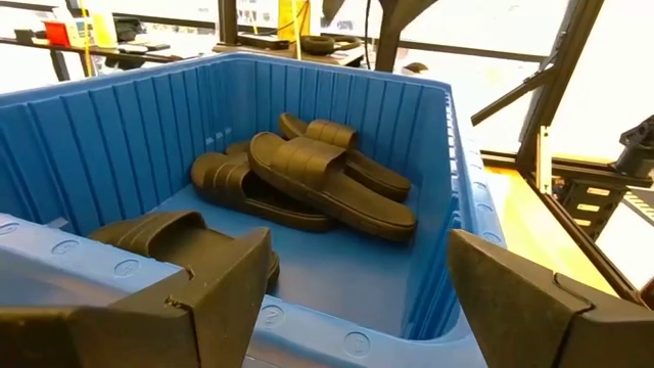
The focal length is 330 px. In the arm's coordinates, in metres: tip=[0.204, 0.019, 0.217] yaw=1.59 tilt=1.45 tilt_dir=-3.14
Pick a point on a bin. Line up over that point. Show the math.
Bin: at (105, 136)
Where the gripper would land: (347, 319)
Error right in the image ≈ -0.247 m
Error up in the image ≈ 0.251 m
Image right, in the arm's axes = (cos(yaw), sin(yaw)) = (cos(1.59), sin(1.59)) = (-0.019, 1.000)
Image up, in the arm's axes = (-sin(yaw), cos(yaw)) = (-1.000, -0.019)
Move = error right * image right + error up * image up = -0.247 * (-0.019, 1.000) + 0.251 * (-1.000, -0.019) = (-0.246, -0.252) m
New position = tip + move = (0.204, 0.019) + (-0.246, -0.252) = (-0.042, -0.233) m
Length of the move = sqrt((-0.246)^2 + (-0.252)^2) = 0.352 m
Lined up already (within 0.02 m)? 0.352 >= 0.02, so no
